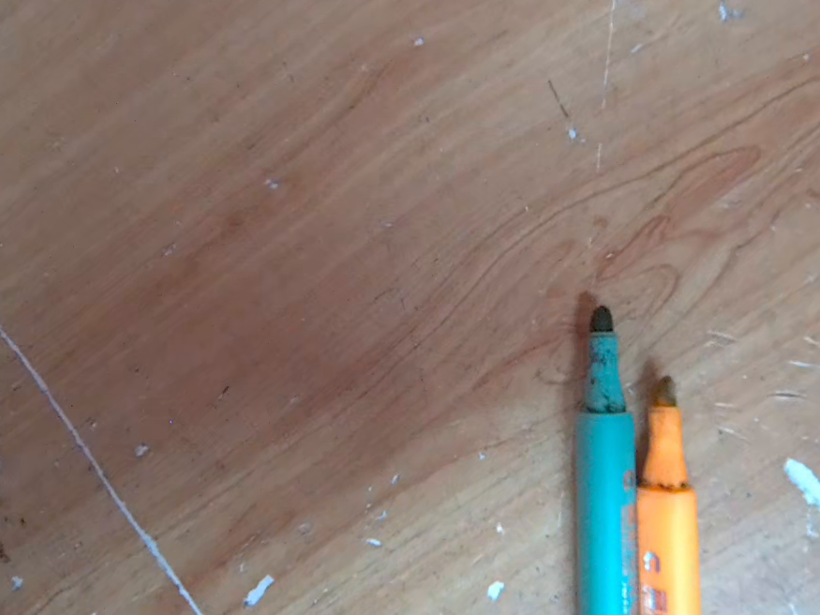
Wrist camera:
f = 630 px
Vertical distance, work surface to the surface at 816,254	0 centimetres
